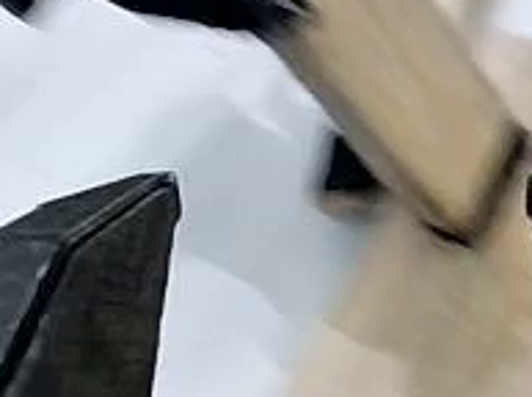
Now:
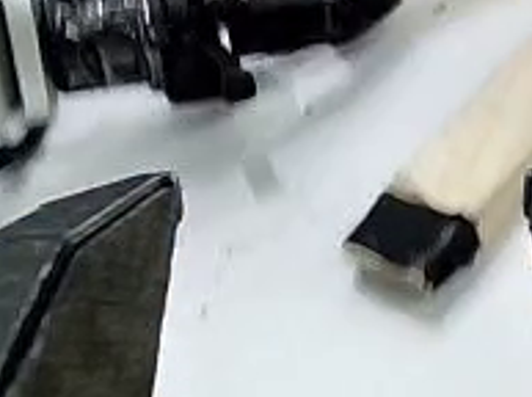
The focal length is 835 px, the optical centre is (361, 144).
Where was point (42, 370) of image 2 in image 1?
on the gripper
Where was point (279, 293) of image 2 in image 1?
hidden
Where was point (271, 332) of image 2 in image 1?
hidden
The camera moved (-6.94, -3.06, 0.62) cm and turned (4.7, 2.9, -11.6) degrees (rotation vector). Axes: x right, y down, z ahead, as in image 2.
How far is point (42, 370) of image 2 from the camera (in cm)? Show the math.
Same point in image 1: it moves with the camera, so can't triangulate
Estimated depth ≈ 6.4 cm
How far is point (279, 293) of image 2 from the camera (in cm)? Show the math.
Same point in image 1: hidden, so can't triangulate
Estimated depth ≈ 29.6 cm
